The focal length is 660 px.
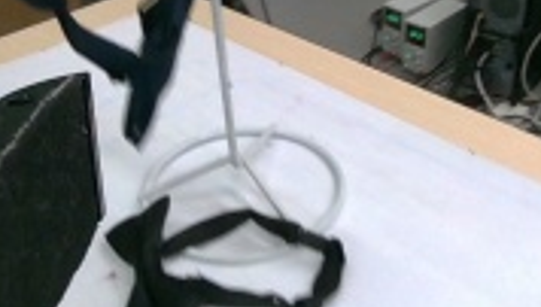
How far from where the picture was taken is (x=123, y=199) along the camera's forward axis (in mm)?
459

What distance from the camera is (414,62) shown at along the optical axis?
6.051 ft

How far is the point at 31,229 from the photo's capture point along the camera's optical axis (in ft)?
0.271

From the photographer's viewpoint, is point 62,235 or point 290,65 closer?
point 62,235

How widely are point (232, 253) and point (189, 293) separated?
0.052 m

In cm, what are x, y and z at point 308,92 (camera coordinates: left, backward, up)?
(-3.3, -55.7, 5.2)

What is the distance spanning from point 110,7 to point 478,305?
0.545m

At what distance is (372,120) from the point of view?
1.703 ft

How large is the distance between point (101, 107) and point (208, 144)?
111 mm

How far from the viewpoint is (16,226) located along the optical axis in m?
0.079

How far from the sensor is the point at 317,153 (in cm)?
48.7

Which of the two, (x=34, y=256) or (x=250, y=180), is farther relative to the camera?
(x=250, y=180)

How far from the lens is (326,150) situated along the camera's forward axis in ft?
1.583

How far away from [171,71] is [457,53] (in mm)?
1619

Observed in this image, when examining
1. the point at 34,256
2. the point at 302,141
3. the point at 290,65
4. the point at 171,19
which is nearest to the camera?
the point at 34,256

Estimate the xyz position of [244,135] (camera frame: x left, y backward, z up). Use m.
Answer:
(0.019, -0.511, 0.015)

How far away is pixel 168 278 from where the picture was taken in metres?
0.377

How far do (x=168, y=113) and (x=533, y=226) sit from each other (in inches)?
11.38

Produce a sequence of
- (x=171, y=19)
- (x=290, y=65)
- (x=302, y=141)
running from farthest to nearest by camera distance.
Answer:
(x=290, y=65) > (x=302, y=141) > (x=171, y=19)

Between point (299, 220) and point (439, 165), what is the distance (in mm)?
114

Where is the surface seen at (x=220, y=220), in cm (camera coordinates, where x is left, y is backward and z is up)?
(3.0, -41.6, -4.0)

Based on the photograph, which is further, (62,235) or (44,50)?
(44,50)

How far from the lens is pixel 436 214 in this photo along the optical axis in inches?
17.01
